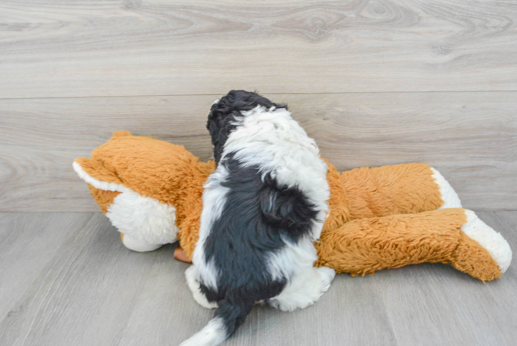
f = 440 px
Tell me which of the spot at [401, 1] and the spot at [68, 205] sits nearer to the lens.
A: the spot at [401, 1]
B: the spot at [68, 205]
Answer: A
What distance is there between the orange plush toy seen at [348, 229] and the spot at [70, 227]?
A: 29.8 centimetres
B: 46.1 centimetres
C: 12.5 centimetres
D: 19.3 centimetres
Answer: B
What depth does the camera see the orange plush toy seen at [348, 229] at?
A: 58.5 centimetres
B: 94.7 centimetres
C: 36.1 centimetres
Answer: A
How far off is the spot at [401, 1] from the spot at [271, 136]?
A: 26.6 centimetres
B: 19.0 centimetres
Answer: A
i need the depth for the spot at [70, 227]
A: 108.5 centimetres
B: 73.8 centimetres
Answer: B
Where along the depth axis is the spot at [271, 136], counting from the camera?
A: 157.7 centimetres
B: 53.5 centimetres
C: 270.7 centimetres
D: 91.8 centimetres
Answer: B
